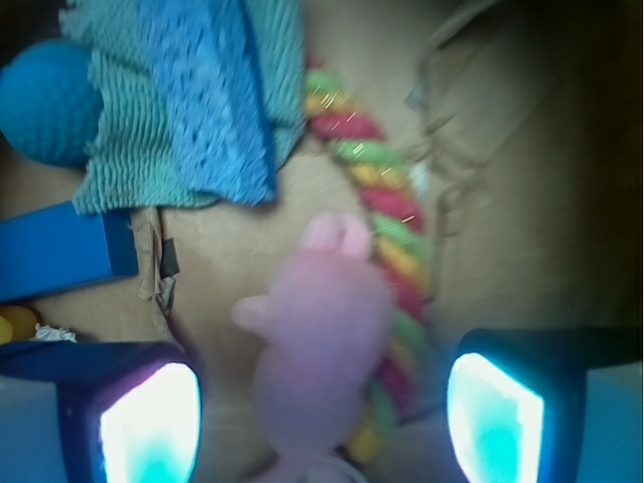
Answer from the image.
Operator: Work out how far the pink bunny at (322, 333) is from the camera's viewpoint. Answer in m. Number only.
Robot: 0.098
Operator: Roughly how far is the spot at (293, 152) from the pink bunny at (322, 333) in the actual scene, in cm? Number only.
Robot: 6.3
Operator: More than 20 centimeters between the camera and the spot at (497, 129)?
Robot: nope
